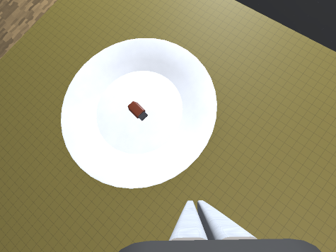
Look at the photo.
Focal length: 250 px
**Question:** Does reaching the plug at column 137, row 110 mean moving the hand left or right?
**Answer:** left

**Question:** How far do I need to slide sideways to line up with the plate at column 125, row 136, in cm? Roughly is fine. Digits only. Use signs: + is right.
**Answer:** -9

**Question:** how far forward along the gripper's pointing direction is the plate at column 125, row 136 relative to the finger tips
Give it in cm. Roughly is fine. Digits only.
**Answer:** 26

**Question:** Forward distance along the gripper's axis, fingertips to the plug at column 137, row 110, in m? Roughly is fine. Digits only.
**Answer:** 0.27

